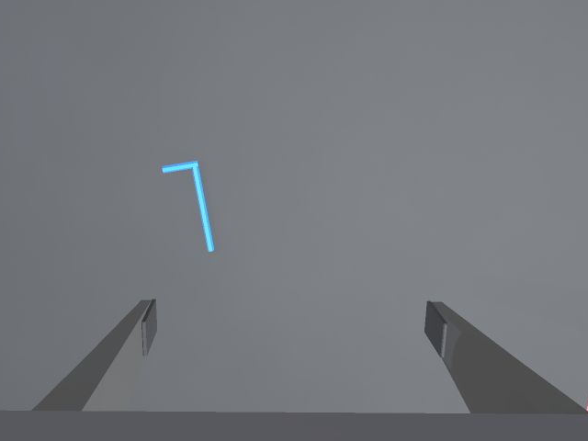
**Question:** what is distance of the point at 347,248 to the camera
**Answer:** The point at 347,248 sits about 29.5 cm away.

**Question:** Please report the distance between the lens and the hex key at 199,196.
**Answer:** That's 27.9 cm.

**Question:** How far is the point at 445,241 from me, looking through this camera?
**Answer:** Maybe 29.8 cm.

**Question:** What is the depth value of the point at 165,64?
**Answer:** About 26.4 cm from the camera.

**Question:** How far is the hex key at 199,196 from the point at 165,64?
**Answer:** It's about 6.5 cm.

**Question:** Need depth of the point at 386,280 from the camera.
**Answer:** That's 30.1 cm.

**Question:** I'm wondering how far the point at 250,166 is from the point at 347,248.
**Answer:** Around 6.6 cm, point to point.

